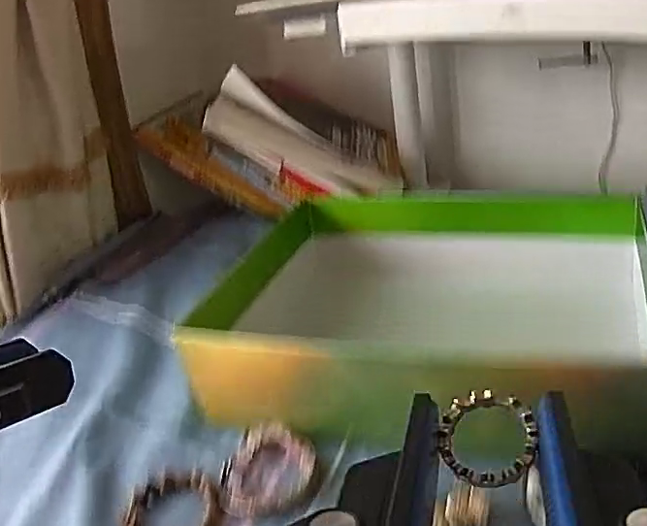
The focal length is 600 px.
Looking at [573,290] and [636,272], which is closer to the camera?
[636,272]

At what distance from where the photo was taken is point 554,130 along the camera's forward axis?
625mm

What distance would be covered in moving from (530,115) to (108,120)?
478 millimetres

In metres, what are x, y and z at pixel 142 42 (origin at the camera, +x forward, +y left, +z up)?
(0.673, 0.234, 0.259)

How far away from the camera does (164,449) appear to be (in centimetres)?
36.7

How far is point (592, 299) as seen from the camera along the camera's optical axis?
1.343ft

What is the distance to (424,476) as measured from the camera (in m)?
0.090

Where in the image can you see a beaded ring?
[487, 432]

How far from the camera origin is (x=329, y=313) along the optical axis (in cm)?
46.8

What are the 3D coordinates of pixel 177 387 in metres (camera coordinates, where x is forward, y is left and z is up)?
(0.425, 0.110, -0.089)

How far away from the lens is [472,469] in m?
0.119

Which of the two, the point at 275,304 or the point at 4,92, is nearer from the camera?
the point at 275,304

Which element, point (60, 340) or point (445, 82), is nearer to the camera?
point (60, 340)

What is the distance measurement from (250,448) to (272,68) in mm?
545

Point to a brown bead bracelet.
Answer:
(172,509)

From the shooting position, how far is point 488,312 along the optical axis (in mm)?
433

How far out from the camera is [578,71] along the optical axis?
0.579 metres

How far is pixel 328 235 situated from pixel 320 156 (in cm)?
12.7

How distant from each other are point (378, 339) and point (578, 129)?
1.191 ft

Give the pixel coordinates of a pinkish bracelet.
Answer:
(274, 473)

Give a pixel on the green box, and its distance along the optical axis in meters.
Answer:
[372,374], 0.302 meters
